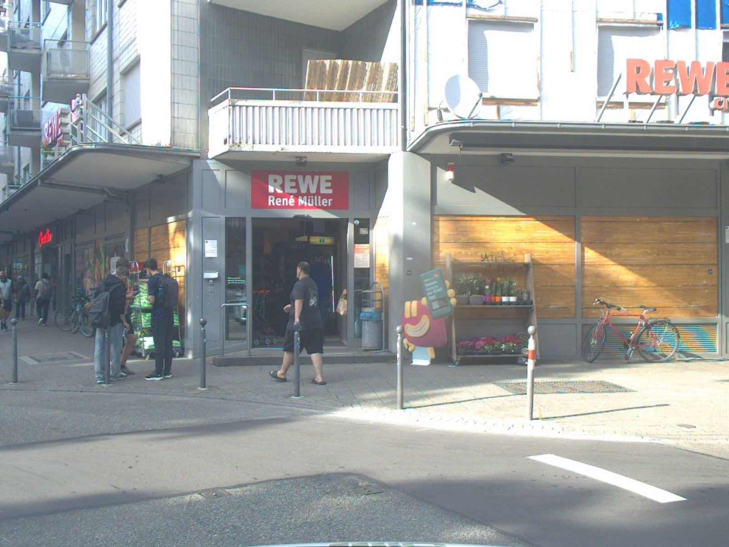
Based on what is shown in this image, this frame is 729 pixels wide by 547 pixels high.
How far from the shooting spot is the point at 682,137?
11601mm

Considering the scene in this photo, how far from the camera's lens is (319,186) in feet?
44.7

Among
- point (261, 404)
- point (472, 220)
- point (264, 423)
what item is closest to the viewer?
point (264, 423)

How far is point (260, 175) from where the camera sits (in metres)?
13.5

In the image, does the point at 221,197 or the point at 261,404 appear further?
the point at 221,197

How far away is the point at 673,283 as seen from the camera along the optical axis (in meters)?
13.4

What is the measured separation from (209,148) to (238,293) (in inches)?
102

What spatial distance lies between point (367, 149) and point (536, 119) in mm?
3080

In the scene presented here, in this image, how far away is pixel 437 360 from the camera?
12.8 meters

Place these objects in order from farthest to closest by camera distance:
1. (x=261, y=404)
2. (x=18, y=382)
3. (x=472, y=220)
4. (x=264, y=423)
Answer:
(x=472, y=220) → (x=18, y=382) → (x=261, y=404) → (x=264, y=423)

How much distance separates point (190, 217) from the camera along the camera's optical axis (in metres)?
13.6

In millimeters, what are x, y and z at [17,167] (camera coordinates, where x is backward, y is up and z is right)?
(-31721, 4375, -15111)

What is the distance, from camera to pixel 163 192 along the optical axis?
14.9m

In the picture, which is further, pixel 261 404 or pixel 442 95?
pixel 442 95

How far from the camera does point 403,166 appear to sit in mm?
12693

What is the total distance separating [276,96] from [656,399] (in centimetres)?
876

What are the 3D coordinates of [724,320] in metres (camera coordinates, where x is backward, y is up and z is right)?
(-13.51, -0.81, 6.53)

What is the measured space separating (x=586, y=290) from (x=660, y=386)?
3439 mm

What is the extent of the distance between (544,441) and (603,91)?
8.48m

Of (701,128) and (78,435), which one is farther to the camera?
(701,128)

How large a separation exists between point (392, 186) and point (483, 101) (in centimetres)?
208

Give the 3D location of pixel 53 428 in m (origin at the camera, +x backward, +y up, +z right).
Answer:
(-7.63, -1.54, -3.26)

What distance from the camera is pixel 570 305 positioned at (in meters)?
13.1
